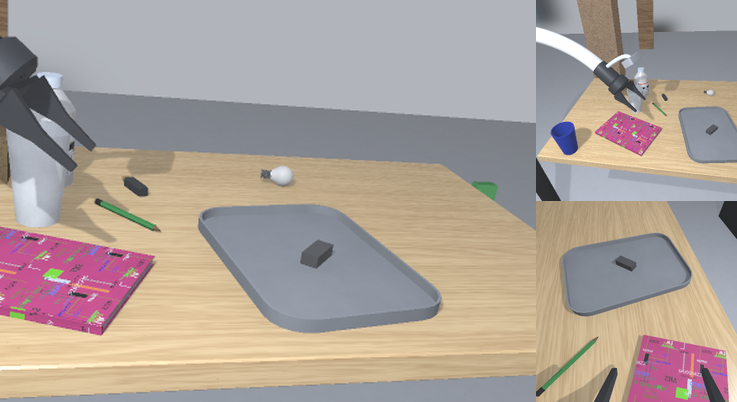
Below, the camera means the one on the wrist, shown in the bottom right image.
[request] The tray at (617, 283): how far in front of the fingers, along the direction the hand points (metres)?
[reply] 0.214 metres
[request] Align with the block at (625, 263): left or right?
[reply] Left
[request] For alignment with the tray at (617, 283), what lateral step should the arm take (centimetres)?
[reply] 9.2 centimetres left
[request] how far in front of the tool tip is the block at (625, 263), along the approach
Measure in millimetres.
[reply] 242 millimetres
